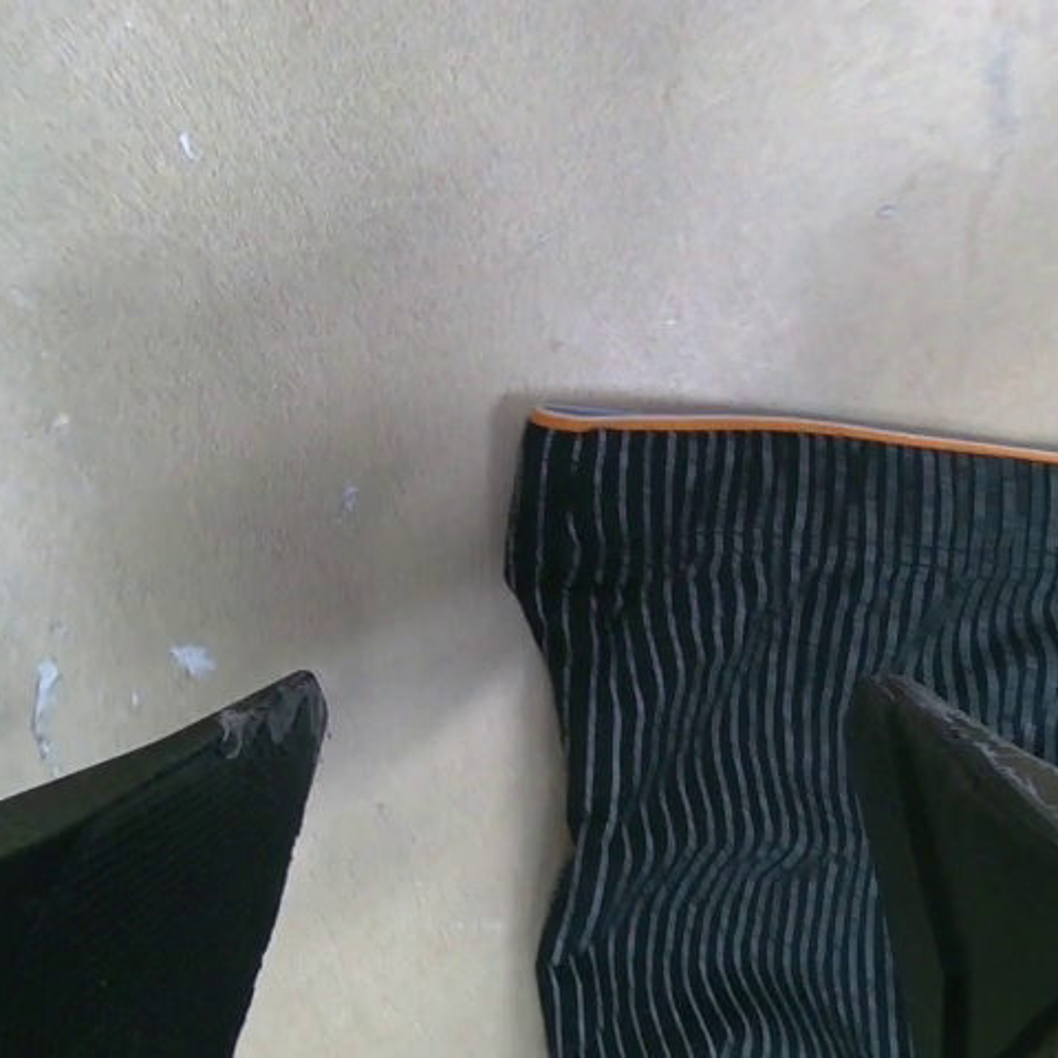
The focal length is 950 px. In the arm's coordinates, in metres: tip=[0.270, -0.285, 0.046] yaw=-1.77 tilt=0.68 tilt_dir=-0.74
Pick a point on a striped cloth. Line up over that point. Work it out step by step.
Striped cloth: at (754, 560)
Going straight down, the gripper lands at: (540, 624)
Error right in the image ≈ 0.044 m
Error up in the image ≈ 0.009 m
Image right, in the arm's axes = (cos(yaw), sin(yaw)) = (cos(-1.77), sin(-1.77)) = (-0.198, -0.980)
Image up, in the arm's axes = (-sin(yaw), cos(yaw)) = (0.980, -0.198)
Move = error right · image right + error up · image up = 0.044 · (-0.198, -0.980) + 0.009 · (0.980, -0.198) = (0.000, -0.045) m
New position = tip + move = (0.270, -0.285) + (0.000, -0.045) = (0.270, -0.330) m
Distance to move = √(0.000² + (-0.045)²) = 0.045 m
Lined up before the move (within 0.02 m)? 0.045 ≥ 0.02, so no
